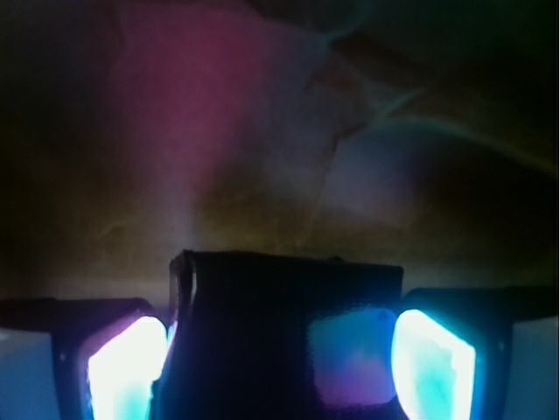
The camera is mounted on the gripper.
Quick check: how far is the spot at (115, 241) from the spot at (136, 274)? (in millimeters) 10 millimeters
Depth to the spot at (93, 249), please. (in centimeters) 7.0 centimeters
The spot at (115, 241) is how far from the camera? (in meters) 0.071 meters
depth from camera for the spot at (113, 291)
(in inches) 2.8 inches
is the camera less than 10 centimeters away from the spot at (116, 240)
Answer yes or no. yes
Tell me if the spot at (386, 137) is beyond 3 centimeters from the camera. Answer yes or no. yes
